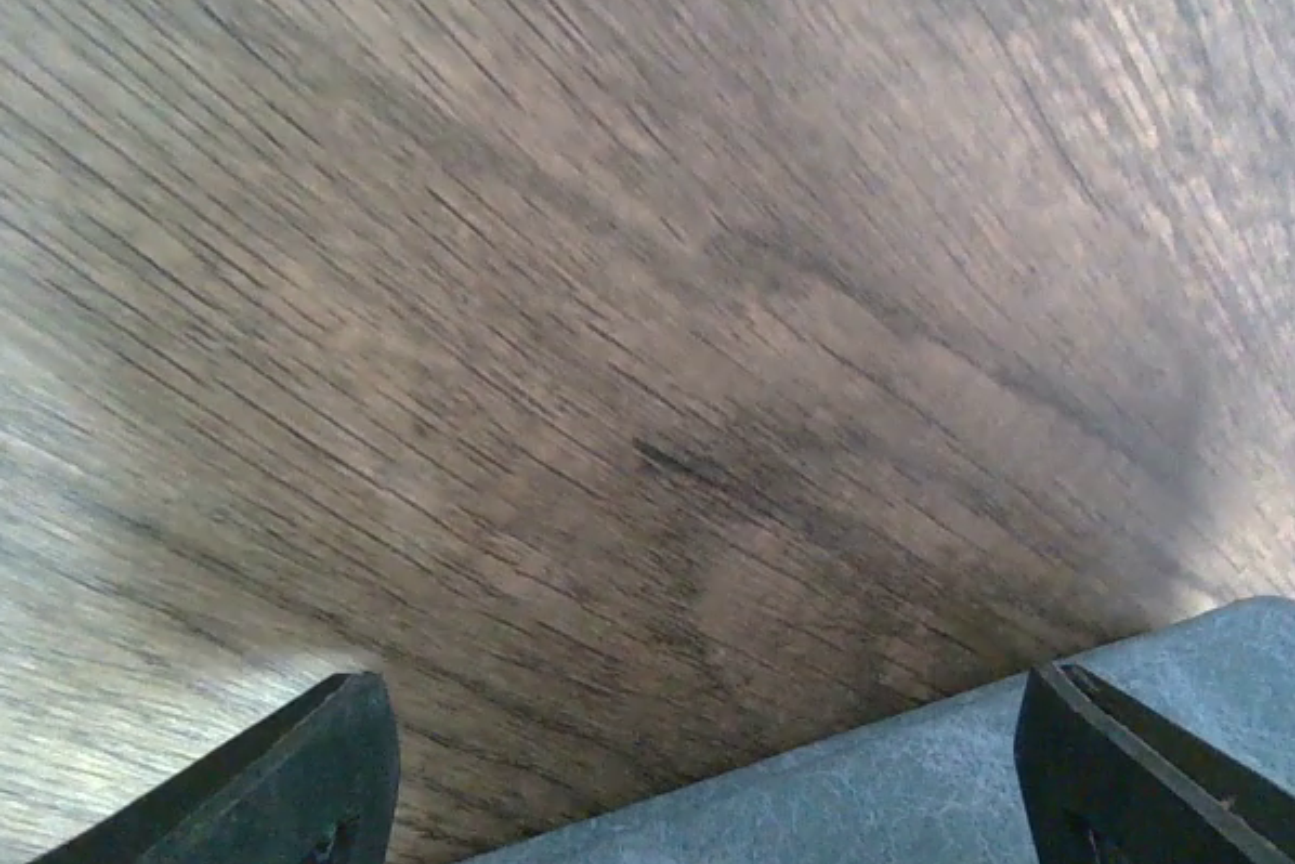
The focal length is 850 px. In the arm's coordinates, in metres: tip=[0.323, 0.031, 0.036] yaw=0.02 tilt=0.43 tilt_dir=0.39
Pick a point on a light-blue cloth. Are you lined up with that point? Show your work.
Light-blue cloth: pixel (893, 819)
Going straight down, the gripper lands at: (624, 602)
Offset right in the picture ≈ 0.027 m
Offset up in the picture ≈ -0.026 m
Picture right, in the arm's axes = (cos(yaw), sin(yaw)) = (cos(0.02), sin(0.02)) = (1.000, 0.020)
Picture up, in the arm's axes = (-sin(yaw), cos(yaw)) = (-0.020, 1.000)
Move = offset right × picture right + offset up × picture up = 0.027 × (1.000, 0.020) + (-0.026) × (-0.020, 1.000) = (0.028, -0.025) m
Target = tip + move = (0.323, 0.031) + (0.028, -0.025) = (0.351, 0.006) m
Length of the move = √(0.028² + (-0.025)²) = 0.038 m
Lined up (within 0.02 m)? 0.038 ≥ 0.02, so no
